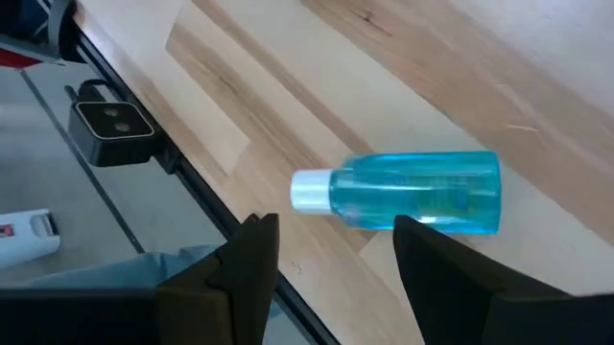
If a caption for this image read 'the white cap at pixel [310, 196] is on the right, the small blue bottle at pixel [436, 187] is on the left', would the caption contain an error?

Yes

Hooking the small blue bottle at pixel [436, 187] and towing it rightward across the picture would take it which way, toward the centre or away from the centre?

Away from the centre

